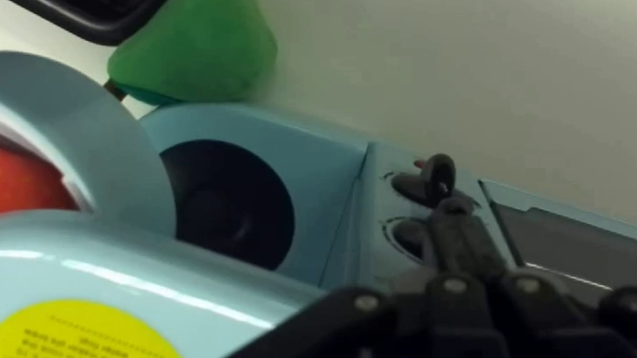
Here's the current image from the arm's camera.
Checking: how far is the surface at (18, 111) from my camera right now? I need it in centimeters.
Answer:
Around 17.6 cm
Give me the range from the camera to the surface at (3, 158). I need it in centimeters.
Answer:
Around 19.0 cm
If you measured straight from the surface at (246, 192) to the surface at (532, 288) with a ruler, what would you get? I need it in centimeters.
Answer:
Around 22.3 cm
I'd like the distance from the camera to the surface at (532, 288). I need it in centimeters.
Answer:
Around 12.6 cm
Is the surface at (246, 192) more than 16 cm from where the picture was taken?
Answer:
Yes
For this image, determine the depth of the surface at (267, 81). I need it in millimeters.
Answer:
Around 352 mm
